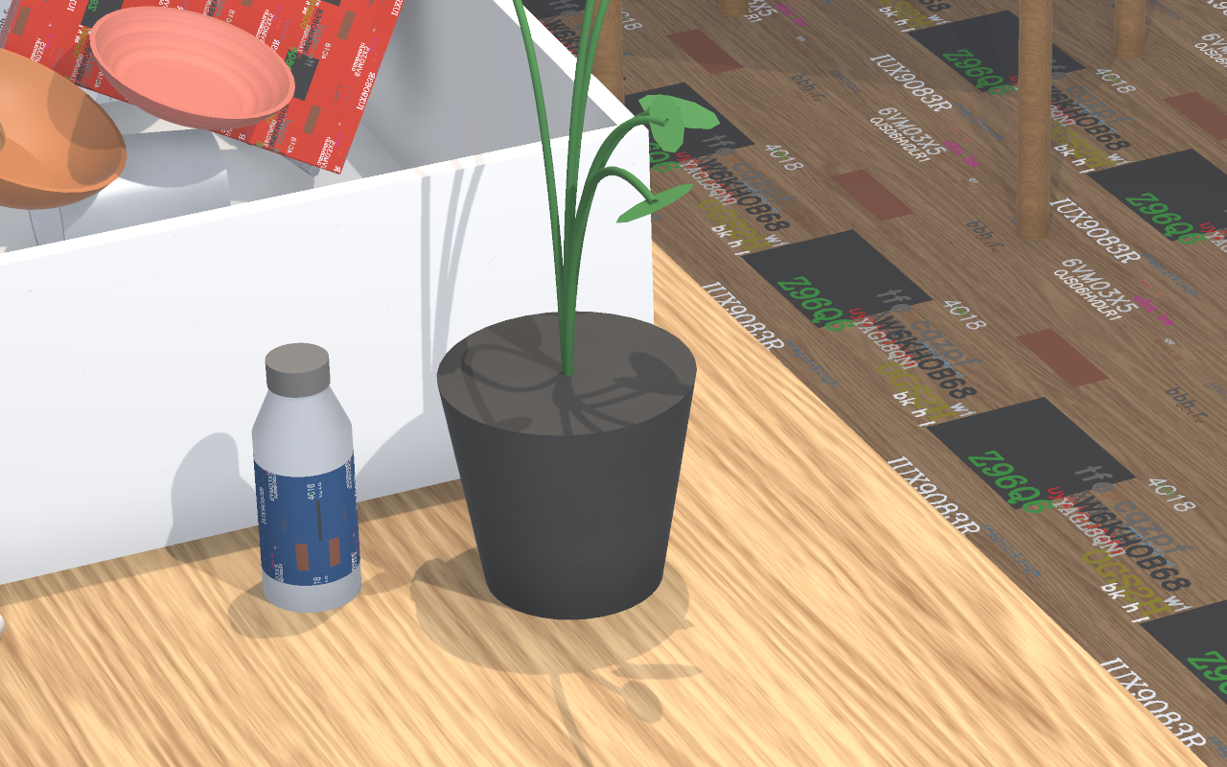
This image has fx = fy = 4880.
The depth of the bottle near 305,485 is 2.29 meters.
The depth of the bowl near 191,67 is 2.61 meters.
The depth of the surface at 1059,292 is 4.08 meters.
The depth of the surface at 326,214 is 2.34 meters.
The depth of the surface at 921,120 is 4.38 meters.
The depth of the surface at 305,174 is 2.73 meters.
